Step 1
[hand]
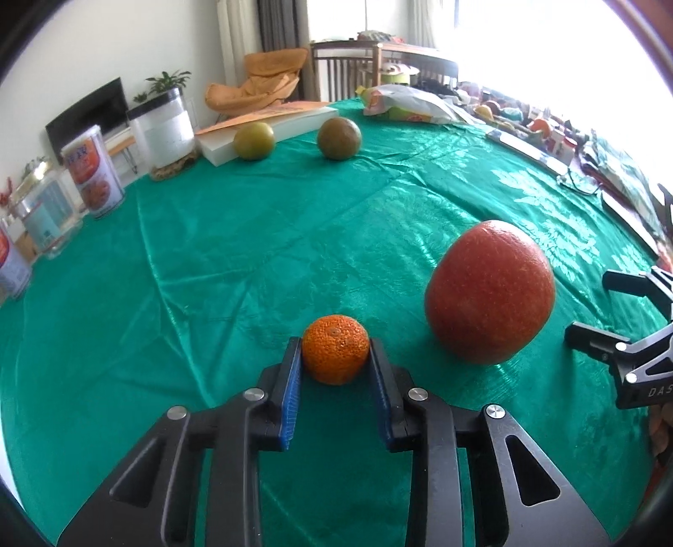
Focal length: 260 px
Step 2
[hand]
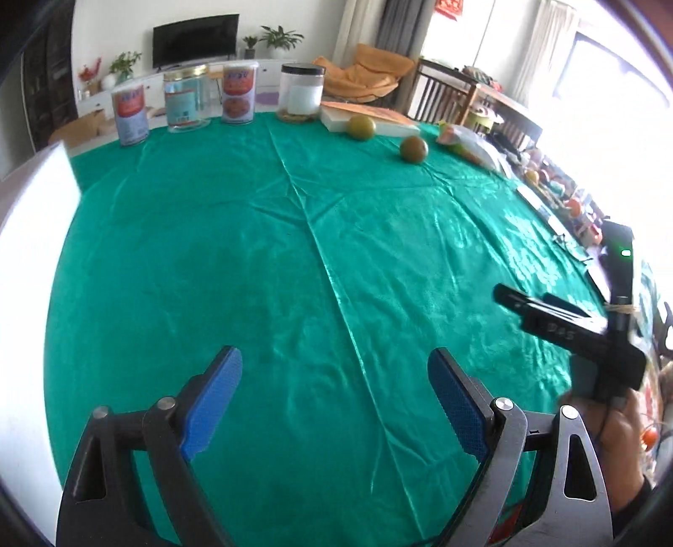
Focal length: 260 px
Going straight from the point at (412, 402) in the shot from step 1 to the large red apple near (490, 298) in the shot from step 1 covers 0.046 m.
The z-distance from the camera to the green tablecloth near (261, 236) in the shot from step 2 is 0.237 m.
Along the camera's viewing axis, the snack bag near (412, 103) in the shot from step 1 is 0.334 m out.
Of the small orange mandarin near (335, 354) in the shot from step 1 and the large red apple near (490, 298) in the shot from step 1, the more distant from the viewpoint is the small orange mandarin.
